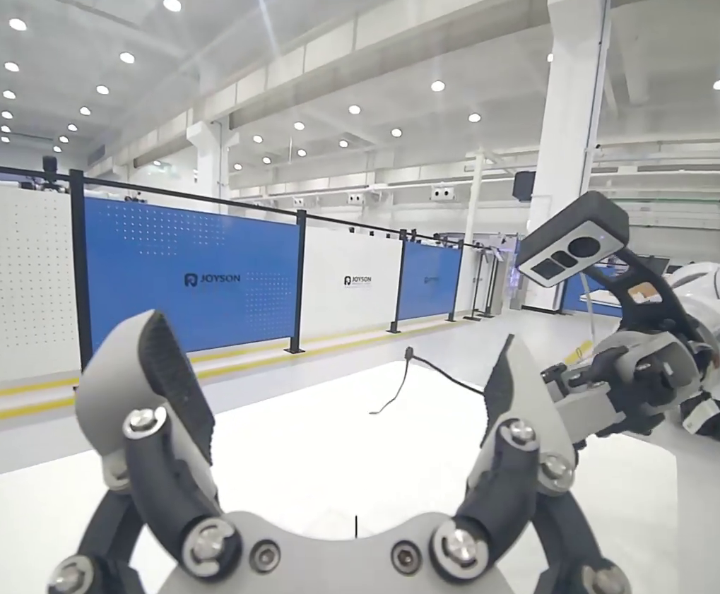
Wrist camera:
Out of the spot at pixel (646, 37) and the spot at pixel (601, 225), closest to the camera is the spot at pixel (601, 225).
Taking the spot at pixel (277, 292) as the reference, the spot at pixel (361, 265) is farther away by 0.66 metres.
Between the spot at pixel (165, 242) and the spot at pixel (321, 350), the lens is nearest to the spot at pixel (165, 242).
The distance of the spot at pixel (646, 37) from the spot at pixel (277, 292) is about 5.55 metres.
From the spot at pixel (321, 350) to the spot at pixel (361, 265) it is 0.87 metres.
